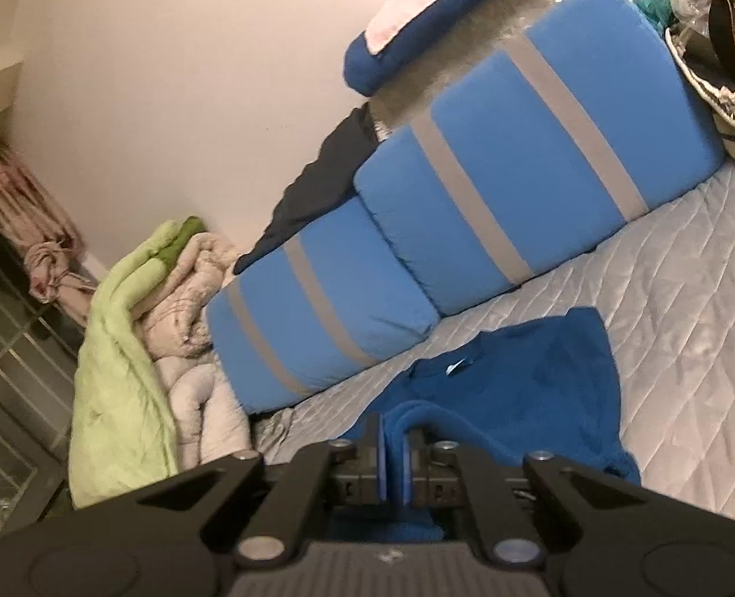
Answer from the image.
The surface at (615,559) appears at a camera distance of 2 inches.
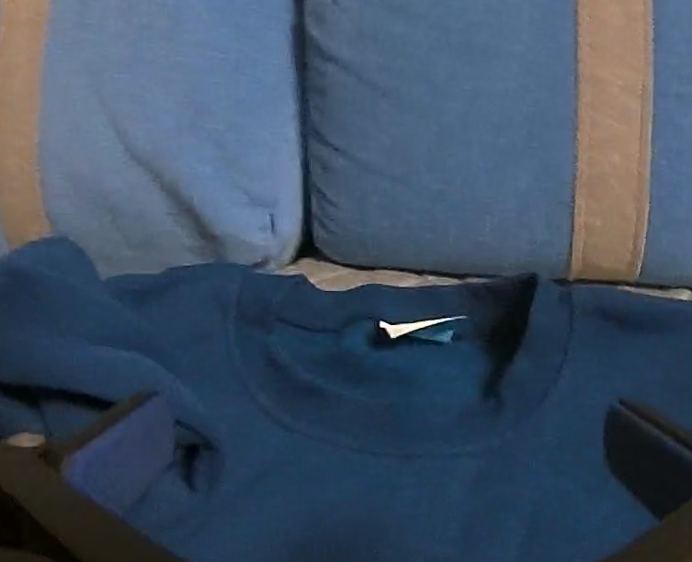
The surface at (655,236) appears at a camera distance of 15 inches.
